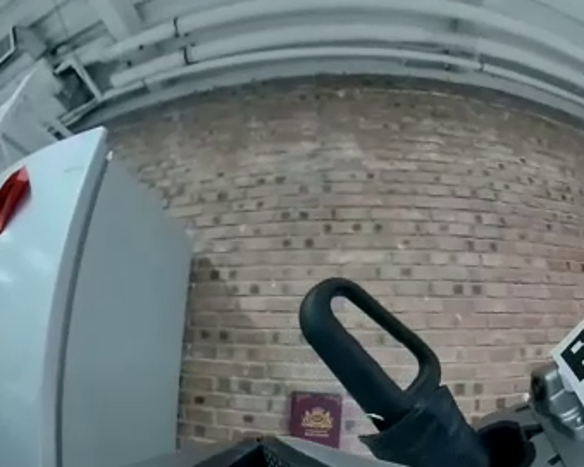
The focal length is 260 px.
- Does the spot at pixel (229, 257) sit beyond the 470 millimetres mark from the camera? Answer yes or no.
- yes
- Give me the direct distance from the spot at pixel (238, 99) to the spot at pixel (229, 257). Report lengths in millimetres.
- 966 millimetres
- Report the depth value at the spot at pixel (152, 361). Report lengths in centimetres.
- 60.9 centimetres
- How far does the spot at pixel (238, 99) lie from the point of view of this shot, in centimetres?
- 145.2 centimetres
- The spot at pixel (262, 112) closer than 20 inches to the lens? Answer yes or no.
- no
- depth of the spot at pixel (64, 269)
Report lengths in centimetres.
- 37.3 centimetres
